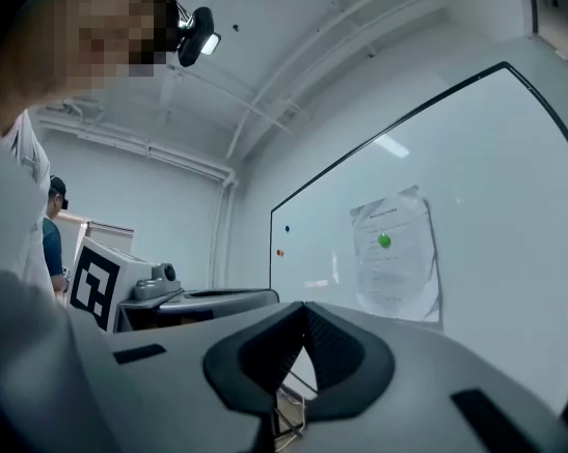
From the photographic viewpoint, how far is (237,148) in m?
2.552

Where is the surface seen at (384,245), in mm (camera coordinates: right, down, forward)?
(252, 47, 344)

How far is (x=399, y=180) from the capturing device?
31.9cm

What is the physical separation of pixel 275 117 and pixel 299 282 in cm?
209.1

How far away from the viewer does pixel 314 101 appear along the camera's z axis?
169.5 centimetres

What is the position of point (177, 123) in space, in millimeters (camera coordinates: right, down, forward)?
(-1791, -1665, 2079)

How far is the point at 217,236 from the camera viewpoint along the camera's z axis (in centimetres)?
232.6

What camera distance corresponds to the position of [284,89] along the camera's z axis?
1.516m

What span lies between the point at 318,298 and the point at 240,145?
105.69 inches

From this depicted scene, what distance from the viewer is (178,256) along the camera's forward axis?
1.969m

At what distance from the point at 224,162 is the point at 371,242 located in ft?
8.937

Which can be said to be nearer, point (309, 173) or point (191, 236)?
point (309, 173)

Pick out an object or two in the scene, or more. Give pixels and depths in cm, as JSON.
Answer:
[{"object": "paper", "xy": [395, 254], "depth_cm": 31.6}]

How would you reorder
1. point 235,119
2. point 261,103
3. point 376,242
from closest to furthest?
point 376,242 < point 261,103 < point 235,119

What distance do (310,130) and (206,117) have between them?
1846 millimetres

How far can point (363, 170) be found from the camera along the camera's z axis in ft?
1.366

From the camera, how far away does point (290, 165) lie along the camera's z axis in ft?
5.788
